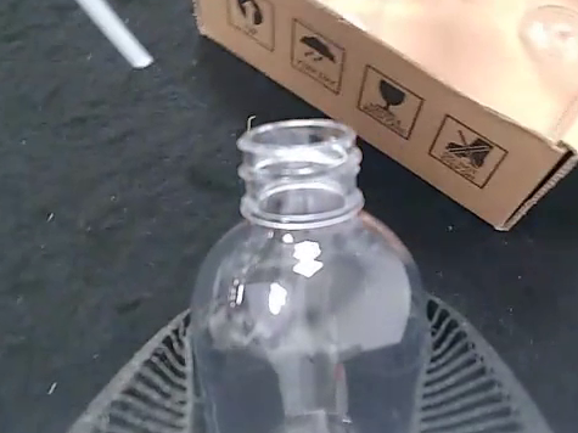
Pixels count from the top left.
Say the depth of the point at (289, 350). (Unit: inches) Looking through the camera, the point at (289, 350) is about 4.2 in away.
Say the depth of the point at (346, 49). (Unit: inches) Looking through the camera, the point at (346, 49) is about 7.0 in away.
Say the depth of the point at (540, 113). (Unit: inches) Looking through the camera, the point at (540, 113) is about 8.6 in away.
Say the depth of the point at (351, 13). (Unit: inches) Looking through the camera, the point at (351, 13) is about 9.4 in away.
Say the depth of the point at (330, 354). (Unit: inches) Looking through the camera, the point at (330, 354) is about 4.2 in away.
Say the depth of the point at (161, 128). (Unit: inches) Looking through the camera, the point at (161, 128) is about 8.3 in away.
